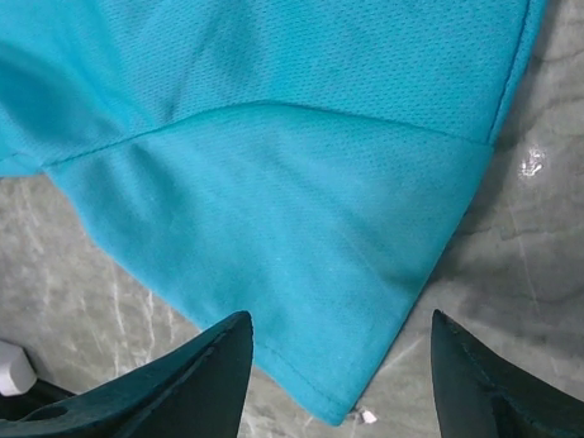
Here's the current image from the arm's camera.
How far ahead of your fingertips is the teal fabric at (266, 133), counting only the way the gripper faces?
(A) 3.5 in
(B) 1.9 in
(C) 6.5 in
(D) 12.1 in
B
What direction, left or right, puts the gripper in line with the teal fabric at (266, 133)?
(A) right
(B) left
B
